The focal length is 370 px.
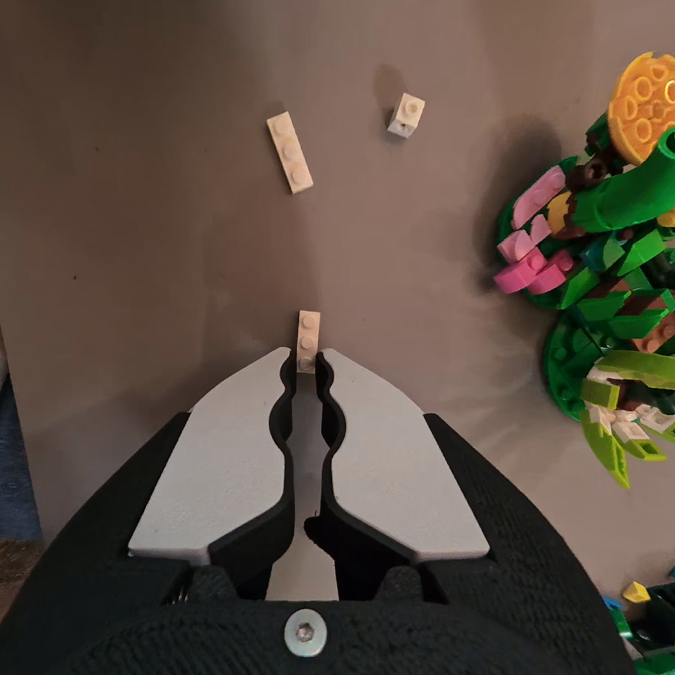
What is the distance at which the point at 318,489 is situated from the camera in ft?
0.518

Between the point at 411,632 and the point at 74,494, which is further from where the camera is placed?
the point at 74,494

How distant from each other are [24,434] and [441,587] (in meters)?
0.164

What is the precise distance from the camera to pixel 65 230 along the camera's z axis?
5.11 inches

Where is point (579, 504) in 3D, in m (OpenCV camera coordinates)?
(0.115, 0.082, 0.179)

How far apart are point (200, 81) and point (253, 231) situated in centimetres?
5.0

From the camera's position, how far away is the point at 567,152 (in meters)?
0.155

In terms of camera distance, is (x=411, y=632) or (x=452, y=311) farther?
(x=452, y=311)

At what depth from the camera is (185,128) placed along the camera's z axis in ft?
0.436

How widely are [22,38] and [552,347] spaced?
21.6cm

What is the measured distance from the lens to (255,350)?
0.146 metres

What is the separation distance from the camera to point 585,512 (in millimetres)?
181

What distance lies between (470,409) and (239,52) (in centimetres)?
15.9

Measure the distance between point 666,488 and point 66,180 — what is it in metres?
0.289

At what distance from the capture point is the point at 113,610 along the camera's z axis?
0.160ft

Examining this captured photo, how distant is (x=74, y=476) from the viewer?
0.140 metres

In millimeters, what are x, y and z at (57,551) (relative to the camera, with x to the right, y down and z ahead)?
(-49, 37, 56)

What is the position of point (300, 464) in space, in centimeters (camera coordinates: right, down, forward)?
(-1.7, 5.7, 15.5)

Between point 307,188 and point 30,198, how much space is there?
0.097 m

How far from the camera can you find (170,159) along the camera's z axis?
13.3 centimetres
